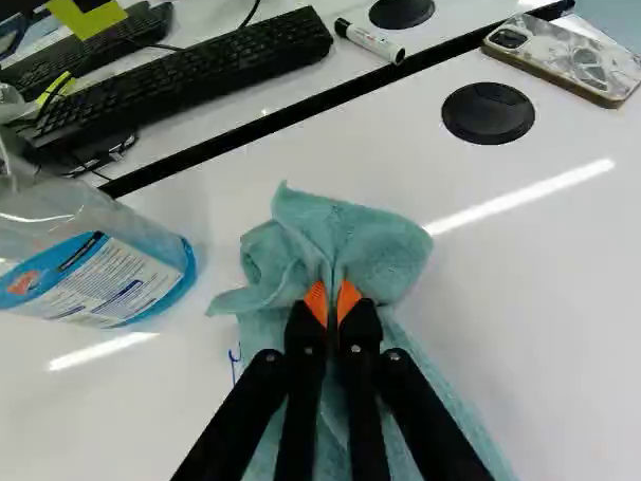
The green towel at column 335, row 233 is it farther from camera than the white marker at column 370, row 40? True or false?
False
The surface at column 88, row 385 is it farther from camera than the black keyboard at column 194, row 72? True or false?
False
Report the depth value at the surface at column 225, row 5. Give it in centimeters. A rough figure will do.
47 centimeters
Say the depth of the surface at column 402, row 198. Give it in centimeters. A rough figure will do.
25 centimeters
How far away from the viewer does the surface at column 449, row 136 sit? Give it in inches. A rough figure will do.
10 inches
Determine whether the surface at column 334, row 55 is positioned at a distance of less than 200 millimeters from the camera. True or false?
False
